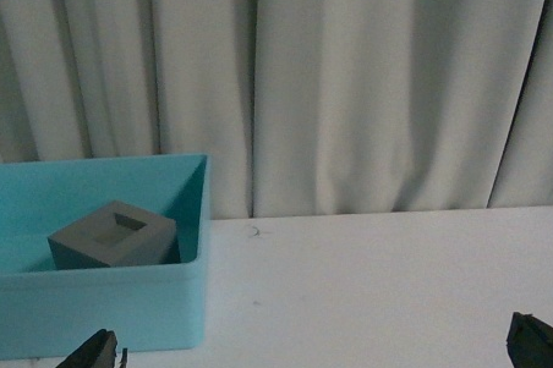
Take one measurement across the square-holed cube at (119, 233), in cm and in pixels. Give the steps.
True size ≈ 12.0 cm
Opposite edges: (49, 237), (174, 230)
Apparent size = √((174 − 49)² + (237 − 230)²) = 125 px
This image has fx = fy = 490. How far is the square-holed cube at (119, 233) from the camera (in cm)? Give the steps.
Distance from the camera = focal length × true size / apparent size = 490 × 12.0 / 125 = 47.0 cm
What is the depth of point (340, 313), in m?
0.488
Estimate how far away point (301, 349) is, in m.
0.449
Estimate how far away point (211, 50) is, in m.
0.530
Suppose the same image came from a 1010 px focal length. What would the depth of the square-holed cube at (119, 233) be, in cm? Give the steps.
Distance from the camera = focal length × true size / apparent size = 1010 × 12.0 / 125 = 97.0 cm
